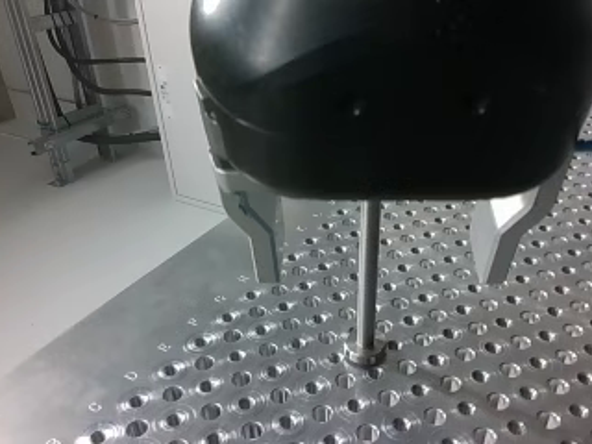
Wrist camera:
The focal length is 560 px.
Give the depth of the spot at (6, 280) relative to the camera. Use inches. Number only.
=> 60.1
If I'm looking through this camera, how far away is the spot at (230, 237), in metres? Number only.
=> 0.345
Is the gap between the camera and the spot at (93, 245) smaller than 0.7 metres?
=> Nope.
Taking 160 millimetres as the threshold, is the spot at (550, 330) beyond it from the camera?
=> Yep.
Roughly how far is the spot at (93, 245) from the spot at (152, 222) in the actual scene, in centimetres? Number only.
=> 18.3
